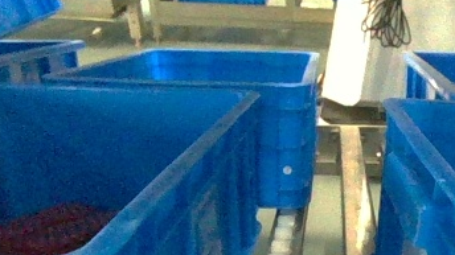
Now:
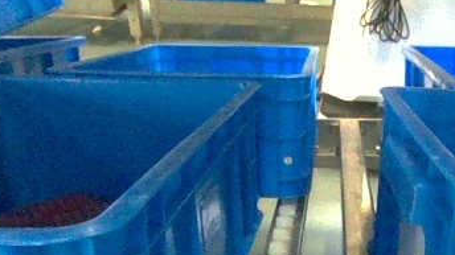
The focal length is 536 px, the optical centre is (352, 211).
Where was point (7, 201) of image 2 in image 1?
[0, 210]
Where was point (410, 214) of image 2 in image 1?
[414, 237]
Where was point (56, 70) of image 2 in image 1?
[52, 77]
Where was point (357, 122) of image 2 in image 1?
[358, 129]
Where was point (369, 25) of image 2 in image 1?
[370, 30]
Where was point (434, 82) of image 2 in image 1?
[437, 91]
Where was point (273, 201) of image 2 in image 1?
[272, 211]
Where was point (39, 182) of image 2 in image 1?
[33, 192]
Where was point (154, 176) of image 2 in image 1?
[146, 198]
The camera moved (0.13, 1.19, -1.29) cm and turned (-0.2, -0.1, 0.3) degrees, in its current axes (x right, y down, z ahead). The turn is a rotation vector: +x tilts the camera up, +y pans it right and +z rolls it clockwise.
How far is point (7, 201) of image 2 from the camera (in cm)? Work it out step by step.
Same point in image 1: (0, 210)
Lens distortion: small
Corrected for the turn = (0, 210) rotated by (0.2, 0.1, -0.3) degrees = (1, 210)
Parallax in y = 210 - 201 = 9 px, too small to triangulate
Depth by eye ≈ 64.1 cm
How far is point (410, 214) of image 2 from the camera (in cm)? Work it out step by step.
Same point in image 1: (414, 237)
Lens distortion: small
Corrected for the turn = (414, 237) rotated by (0.2, 0.1, -0.3) degrees = (415, 235)
Parallax in y = 235 - 214 = 21 px
Pixels from centre = 235 - 211 = 24 px
Depth = (focal length × move down - pixels from centre × move ahead) / parallax = (536 × 1.19 - 24 × (-1.29)) / 21 = (637.84 - (-30.96)) / 21 = 668.8 / 21 = 31.8 cm
